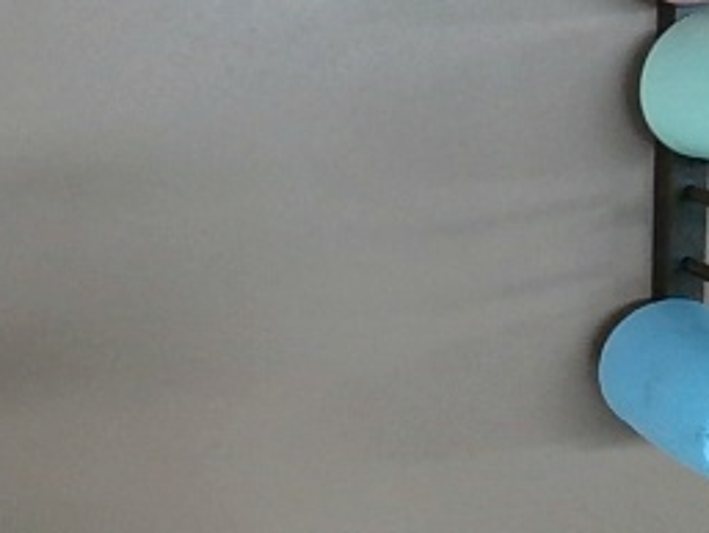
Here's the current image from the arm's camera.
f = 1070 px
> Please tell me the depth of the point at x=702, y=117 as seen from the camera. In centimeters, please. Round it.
~57 cm
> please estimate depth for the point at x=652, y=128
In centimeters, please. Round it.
~61 cm
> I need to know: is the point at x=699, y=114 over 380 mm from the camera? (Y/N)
Y
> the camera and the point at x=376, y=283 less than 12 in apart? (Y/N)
N
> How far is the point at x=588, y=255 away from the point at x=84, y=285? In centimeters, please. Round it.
~29 cm
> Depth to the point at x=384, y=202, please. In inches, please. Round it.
~24 in
